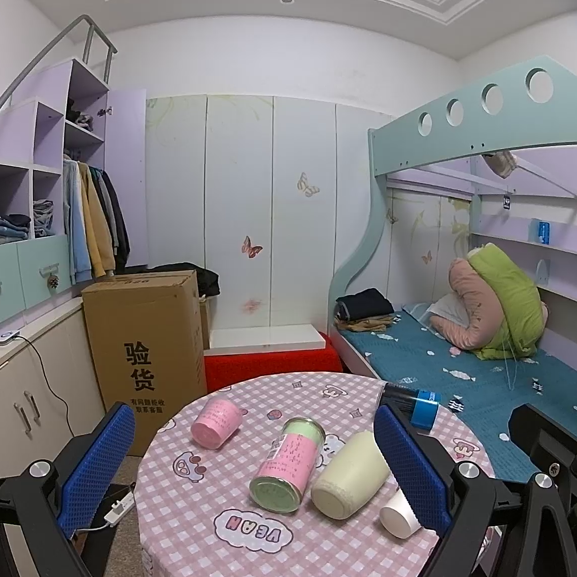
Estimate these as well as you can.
Seen from the wrist camera, is moving the white paper cup at pixel [397, 517] toward the small pink cup at pixel [219, 420] a move to the right or to the left? left
Does the small pink cup at pixel [219, 420] need to move down or up in the image so that it reaches the white paper cup at pixel [397, 517]? down
Camera-relative depth: does the white paper cup at pixel [397, 517] move closer or farther to get to the small pink cup at pixel [219, 420]? farther
Is the small pink cup at pixel [219, 420] over 29 millimeters across? Yes
